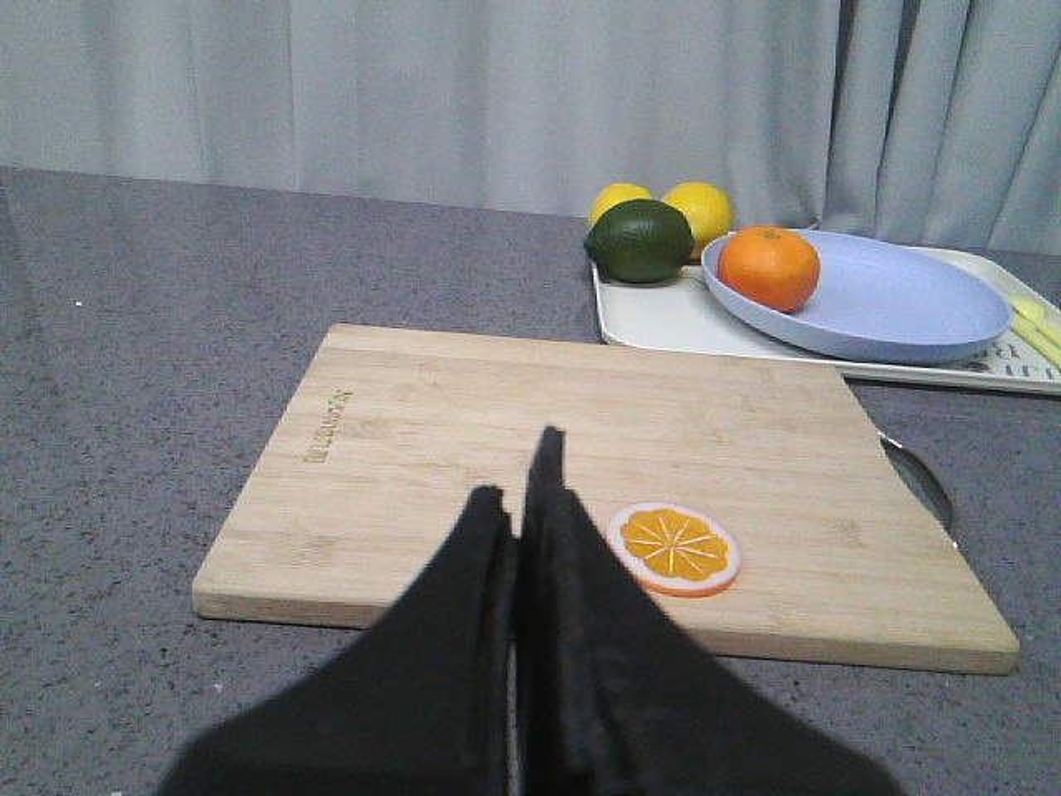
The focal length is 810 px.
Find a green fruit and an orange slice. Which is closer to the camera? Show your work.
Green fruit: at (642, 241), depth ~ 63.8 cm
Orange slice: at (680, 554), depth ~ 35.1 cm
Comparison: 35.1 < 63.8
Closer: orange slice
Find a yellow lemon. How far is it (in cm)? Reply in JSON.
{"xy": [705, 203], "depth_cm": 70.5}
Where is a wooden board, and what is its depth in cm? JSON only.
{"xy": [403, 418], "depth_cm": 43.5}
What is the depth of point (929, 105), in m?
0.78
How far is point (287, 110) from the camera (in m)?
0.78
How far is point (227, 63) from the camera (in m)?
0.76
